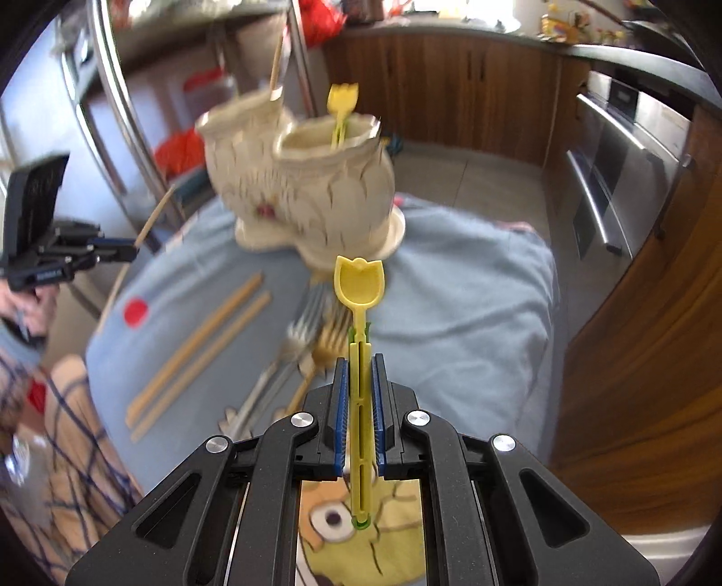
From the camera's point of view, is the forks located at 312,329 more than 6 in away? Yep.
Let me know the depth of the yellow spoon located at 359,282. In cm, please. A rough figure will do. About 13 cm.
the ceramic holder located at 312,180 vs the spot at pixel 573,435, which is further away The spot at pixel 573,435.
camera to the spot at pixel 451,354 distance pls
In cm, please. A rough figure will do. About 19 cm.
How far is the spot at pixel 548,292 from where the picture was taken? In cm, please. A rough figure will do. About 21 cm.
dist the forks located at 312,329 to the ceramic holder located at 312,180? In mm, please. About 113 mm.
